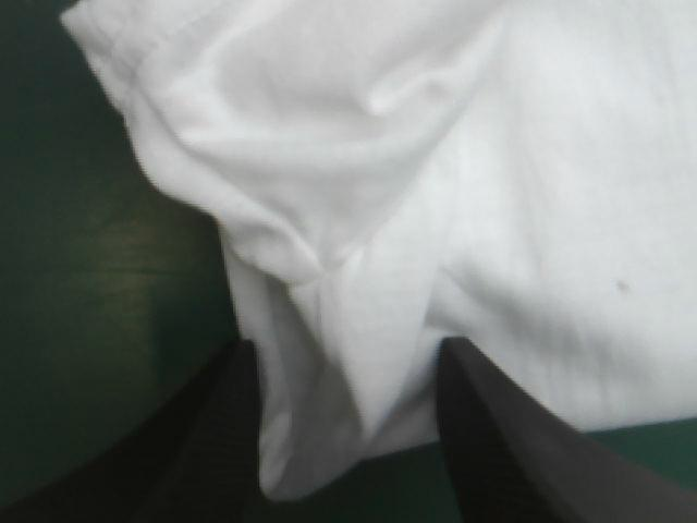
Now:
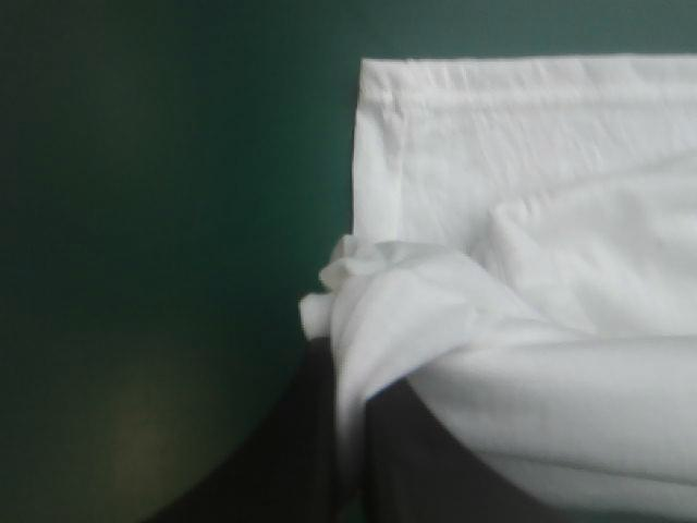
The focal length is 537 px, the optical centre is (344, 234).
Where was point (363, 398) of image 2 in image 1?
moved
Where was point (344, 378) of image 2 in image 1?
moved
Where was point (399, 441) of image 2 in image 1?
on the gripper
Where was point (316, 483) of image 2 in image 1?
on the gripper
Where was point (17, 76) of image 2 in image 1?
out of view
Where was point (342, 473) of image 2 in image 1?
on the gripper
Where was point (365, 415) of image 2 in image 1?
on the gripper
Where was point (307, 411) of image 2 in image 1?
on the gripper
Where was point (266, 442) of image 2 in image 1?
on the gripper
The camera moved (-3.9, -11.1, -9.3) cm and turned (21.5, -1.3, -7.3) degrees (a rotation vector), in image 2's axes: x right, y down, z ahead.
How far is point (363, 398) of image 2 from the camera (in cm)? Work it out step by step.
In image 1: it moved, so can't triangulate
Depth ≈ 9.1 cm
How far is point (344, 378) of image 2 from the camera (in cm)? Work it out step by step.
In image 1: it moved, so can't triangulate
Depth ≈ 9.6 cm
